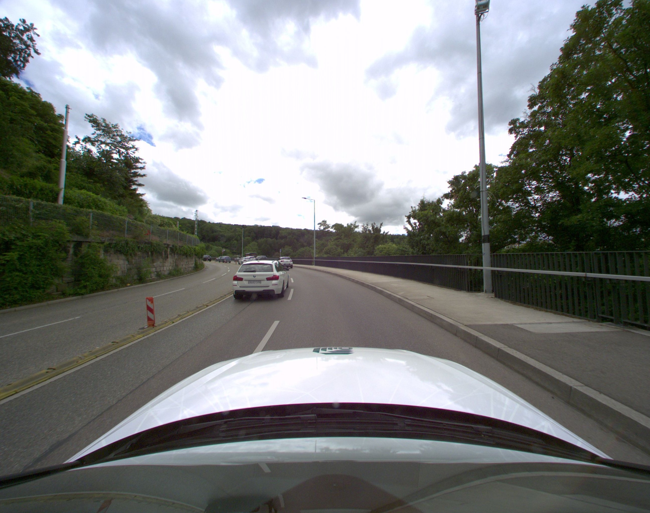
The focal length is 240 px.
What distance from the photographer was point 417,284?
10545mm

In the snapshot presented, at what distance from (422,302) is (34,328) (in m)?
9.93

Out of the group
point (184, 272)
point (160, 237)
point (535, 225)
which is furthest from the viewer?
point (184, 272)

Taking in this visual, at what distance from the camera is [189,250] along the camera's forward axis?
23503 mm

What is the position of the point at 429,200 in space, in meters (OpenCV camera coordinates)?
(7.19, -3.91, 17.50)

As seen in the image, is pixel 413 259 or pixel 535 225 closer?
pixel 535 225

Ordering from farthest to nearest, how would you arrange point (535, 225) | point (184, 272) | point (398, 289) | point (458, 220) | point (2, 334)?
point (184, 272) → point (458, 220) → point (535, 225) → point (398, 289) → point (2, 334)

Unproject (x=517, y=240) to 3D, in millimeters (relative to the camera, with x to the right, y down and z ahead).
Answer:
(10297, -809, 13317)

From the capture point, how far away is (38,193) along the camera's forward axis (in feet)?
40.9

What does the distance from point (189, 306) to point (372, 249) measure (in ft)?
68.4

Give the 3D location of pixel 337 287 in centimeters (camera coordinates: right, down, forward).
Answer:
(41, 157, 1205)

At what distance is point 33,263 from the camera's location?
852 cm

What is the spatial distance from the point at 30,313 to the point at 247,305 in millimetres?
6795

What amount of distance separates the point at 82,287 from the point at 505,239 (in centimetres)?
2077

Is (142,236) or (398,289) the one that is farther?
(142,236)

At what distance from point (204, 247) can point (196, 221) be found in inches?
502

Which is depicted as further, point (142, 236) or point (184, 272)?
point (184, 272)

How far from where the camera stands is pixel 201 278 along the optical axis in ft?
65.6

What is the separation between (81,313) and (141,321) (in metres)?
3.65

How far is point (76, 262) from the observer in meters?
10.7

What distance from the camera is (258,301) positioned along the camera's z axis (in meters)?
8.68

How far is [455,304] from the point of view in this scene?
253 inches

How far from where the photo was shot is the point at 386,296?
8.82 meters
